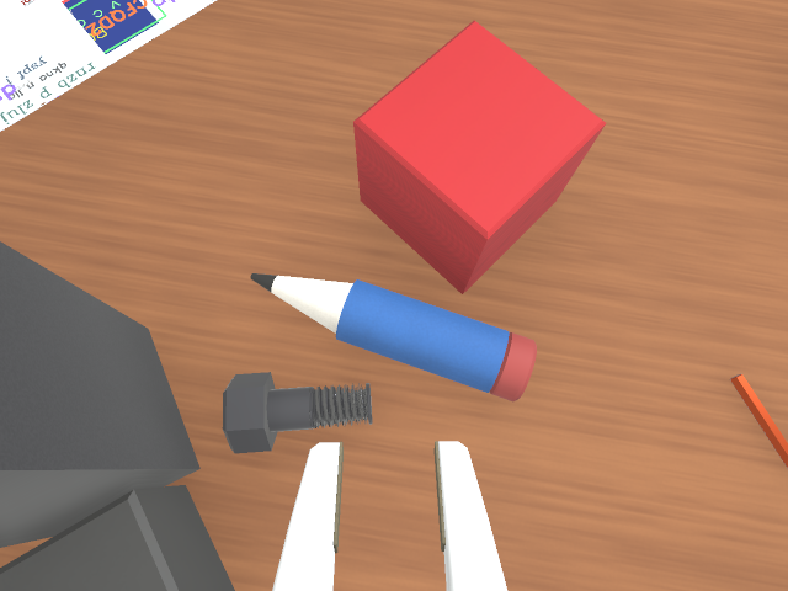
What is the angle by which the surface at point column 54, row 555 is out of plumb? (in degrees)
90 deg

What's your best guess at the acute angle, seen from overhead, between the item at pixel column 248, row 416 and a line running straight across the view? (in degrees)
4 deg

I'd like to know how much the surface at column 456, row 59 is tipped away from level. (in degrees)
0 deg

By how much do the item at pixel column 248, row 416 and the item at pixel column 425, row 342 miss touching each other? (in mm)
9 mm

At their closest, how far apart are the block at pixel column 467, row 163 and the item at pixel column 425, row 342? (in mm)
9 mm

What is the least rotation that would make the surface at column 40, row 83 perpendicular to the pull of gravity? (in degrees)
0 deg

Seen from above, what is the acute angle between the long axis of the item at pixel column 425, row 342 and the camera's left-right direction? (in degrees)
20 deg

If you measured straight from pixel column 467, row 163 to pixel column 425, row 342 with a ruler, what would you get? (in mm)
49 mm

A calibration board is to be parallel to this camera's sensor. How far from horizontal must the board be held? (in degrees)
17 deg

